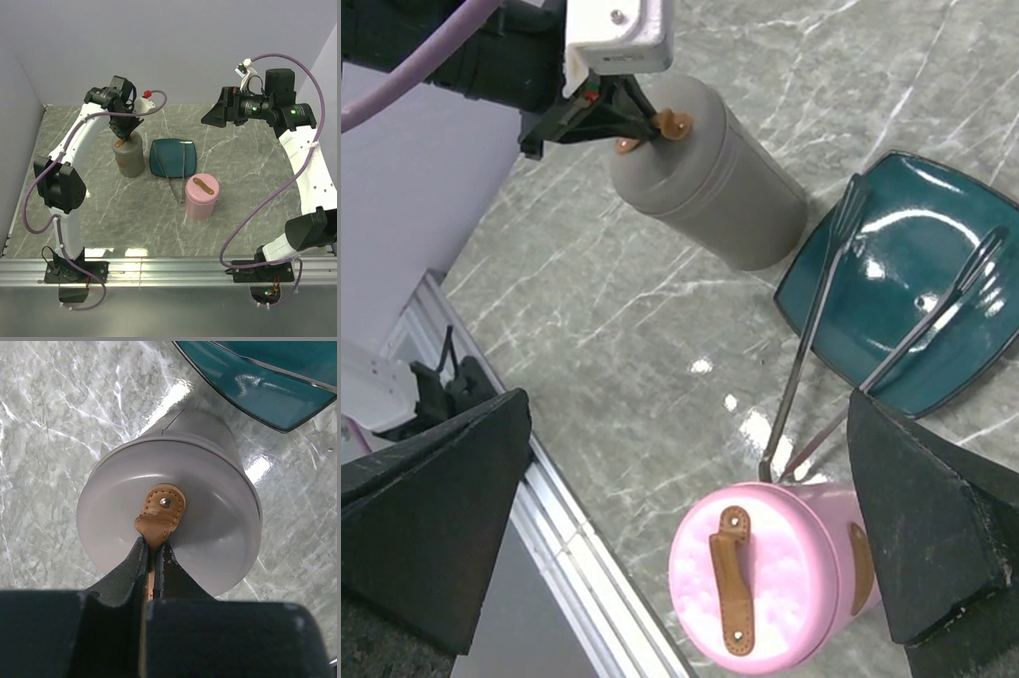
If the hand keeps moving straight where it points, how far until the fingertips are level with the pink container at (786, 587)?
9mm.

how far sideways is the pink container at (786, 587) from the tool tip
Right by 51mm.

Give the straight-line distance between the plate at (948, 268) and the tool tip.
357mm.

